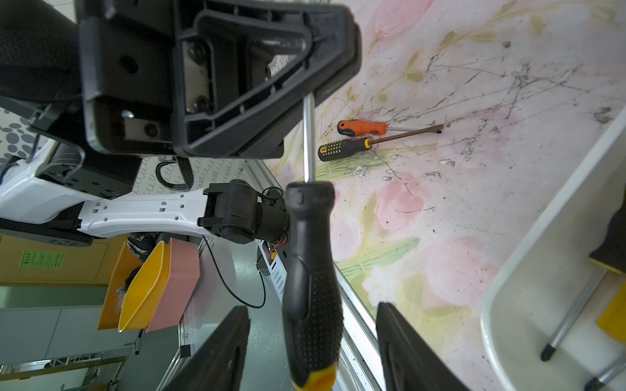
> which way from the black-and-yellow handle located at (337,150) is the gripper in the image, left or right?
Left
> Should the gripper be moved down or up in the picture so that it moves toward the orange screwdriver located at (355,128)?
Up
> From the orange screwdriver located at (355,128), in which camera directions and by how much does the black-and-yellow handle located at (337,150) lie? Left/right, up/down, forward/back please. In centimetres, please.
2.6 cm left, then 3.0 cm down, then 1.1 cm forward
